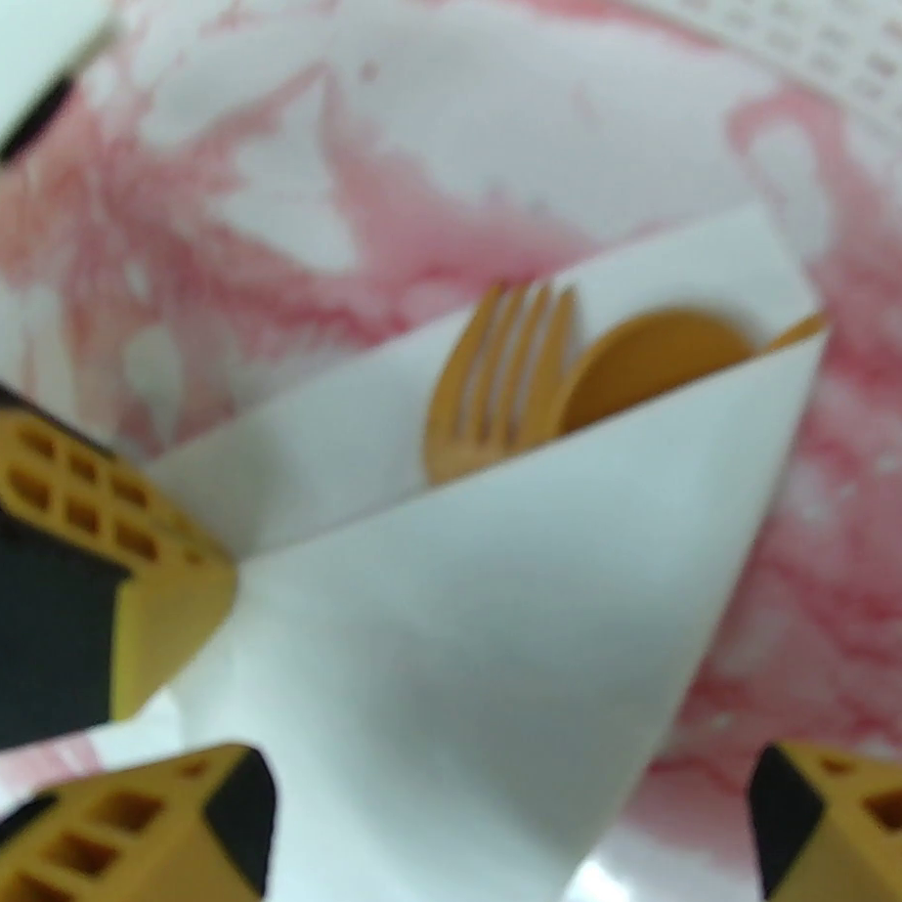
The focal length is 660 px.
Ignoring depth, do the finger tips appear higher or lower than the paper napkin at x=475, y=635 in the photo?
Lower.
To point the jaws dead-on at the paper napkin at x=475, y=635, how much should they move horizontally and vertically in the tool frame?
0.010 metres to the left, then 0.001 metres up.
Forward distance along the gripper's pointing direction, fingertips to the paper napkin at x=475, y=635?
About 0.037 metres.
